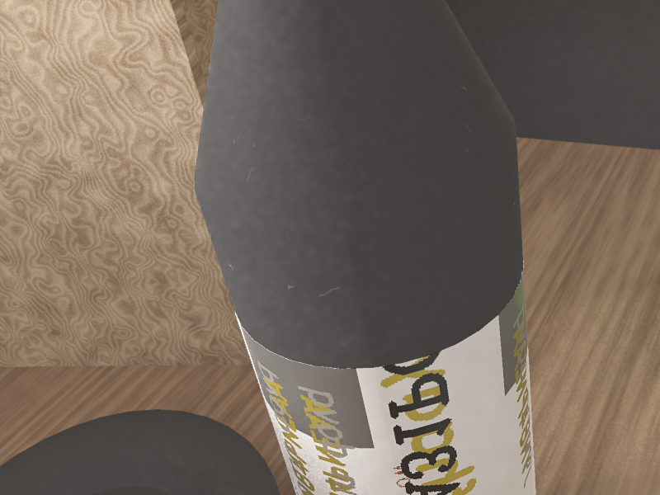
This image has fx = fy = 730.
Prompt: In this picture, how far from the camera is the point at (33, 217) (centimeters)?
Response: Around 36.5 centimetres

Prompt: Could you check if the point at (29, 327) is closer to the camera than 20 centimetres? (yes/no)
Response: No

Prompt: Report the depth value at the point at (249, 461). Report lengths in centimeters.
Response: Around 32.1 centimetres

